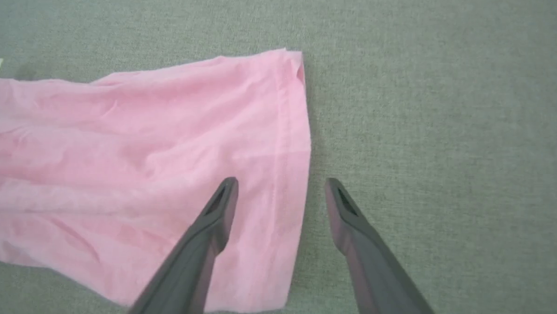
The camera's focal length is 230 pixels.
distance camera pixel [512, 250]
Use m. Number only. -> 0.129
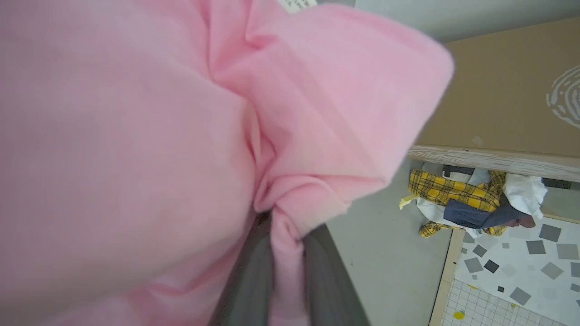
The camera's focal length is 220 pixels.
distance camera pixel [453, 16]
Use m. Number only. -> 0.463
